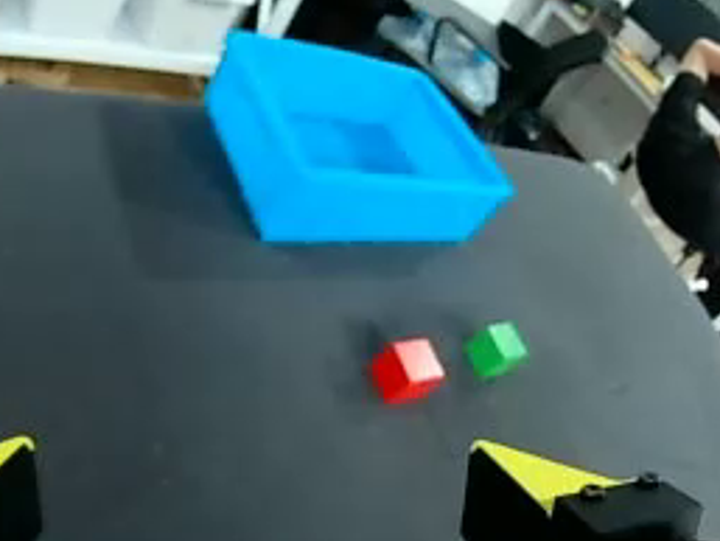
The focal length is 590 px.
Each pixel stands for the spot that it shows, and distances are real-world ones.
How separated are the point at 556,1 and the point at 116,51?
1.994 metres

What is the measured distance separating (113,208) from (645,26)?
126.86 inches

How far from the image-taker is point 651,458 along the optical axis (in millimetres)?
507

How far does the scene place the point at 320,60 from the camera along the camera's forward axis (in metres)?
0.497

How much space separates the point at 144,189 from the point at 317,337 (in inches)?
6.03

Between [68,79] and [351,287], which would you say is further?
[68,79]

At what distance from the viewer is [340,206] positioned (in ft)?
1.347

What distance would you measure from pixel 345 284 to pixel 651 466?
35.3 cm

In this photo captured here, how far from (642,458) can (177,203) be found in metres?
0.471

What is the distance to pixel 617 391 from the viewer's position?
0.543 meters

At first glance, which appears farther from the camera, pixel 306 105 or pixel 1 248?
pixel 306 105

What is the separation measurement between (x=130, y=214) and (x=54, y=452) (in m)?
0.171

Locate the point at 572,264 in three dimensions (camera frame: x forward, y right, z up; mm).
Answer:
(656, 248, 4)

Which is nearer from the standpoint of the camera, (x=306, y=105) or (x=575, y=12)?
(x=306, y=105)

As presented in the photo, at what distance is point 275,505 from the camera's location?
11.32 inches

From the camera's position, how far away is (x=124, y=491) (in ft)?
0.808

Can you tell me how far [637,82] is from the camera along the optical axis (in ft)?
7.956

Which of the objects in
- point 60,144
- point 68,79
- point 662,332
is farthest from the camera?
point 68,79

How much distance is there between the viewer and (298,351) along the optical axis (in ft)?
1.186

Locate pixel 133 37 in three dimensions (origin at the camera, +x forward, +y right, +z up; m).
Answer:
(1.445, -0.607, 0.640)

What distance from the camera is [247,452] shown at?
11.77 inches

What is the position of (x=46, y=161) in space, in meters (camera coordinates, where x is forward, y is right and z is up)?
(0.342, -0.203, 0.071)

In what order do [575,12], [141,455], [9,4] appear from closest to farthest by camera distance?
[141,455] < [9,4] < [575,12]
